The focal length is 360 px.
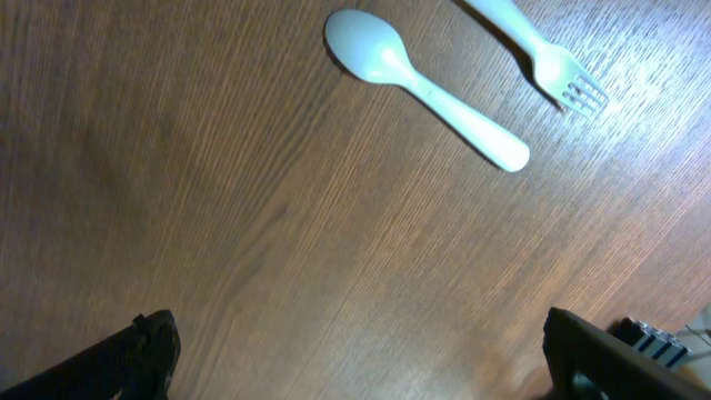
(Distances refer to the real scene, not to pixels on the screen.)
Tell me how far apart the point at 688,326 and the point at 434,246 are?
0.869 ft

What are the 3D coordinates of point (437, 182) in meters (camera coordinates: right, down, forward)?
(0.060, -0.011, 0.257)

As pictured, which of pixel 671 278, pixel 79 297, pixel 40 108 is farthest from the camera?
pixel 671 278

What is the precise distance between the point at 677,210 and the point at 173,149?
1.236 ft

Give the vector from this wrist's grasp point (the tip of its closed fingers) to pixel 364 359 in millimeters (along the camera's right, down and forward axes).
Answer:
(11, 109, 226)

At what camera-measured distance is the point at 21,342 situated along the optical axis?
0.948ft

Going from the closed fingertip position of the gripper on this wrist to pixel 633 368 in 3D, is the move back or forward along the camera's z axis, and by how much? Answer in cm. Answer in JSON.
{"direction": "back", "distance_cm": 3.0}

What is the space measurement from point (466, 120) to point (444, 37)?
0.053 metres

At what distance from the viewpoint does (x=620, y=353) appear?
0.069 m

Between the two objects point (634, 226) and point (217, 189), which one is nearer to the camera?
point (217, 189)

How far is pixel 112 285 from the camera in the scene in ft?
0.896

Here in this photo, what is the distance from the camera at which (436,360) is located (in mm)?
327

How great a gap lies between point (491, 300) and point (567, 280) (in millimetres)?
65

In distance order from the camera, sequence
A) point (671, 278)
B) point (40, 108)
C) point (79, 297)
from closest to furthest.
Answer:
point (40, 108) → point (79, 297) → point (671, 278)

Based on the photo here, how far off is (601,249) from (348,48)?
25.4cm

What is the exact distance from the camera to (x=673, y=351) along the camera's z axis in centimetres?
31.7

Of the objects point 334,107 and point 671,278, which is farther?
point 671,278

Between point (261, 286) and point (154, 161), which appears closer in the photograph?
point (154, 161)

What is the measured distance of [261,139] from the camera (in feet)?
0.776

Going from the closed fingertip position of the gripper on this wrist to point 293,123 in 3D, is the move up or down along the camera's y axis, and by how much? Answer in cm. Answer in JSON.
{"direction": "up", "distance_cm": 8.3}

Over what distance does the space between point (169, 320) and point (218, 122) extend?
164mm

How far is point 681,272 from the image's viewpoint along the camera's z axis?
0.305m

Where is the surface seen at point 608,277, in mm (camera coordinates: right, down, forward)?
(216, 66, 302)

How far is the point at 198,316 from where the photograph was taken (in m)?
0.290

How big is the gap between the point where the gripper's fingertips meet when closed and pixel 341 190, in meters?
0.165

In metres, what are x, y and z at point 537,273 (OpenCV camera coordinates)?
(0.152, 0.062, 0.295)

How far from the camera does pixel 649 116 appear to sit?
0.248 m
